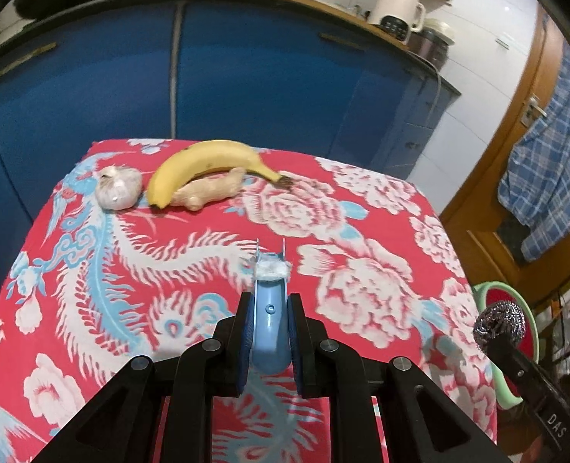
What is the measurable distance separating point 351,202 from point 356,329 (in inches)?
6.62

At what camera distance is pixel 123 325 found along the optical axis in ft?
0.447

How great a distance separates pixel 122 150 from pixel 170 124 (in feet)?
0.499

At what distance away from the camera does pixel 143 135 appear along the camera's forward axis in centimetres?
37.1

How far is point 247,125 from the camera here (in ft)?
1.619

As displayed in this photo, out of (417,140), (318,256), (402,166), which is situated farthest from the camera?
(402,166)

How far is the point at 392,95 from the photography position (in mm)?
646

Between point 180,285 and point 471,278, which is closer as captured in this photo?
point 180,285

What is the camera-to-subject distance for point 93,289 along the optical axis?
14.4cm

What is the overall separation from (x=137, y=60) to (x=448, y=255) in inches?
22.60

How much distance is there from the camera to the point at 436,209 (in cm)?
116.7

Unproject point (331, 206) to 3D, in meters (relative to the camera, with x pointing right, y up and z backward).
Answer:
(0.056, 0.030, -0.279)

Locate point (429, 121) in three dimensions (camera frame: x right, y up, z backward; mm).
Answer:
(704, 536, -904)

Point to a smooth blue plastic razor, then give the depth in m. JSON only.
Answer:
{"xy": [269, 321], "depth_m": 0.113}

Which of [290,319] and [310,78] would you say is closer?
[290,319]

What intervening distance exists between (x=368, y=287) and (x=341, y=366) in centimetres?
15.9

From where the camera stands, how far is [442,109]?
885 millimetres

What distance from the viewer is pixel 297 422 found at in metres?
0.123
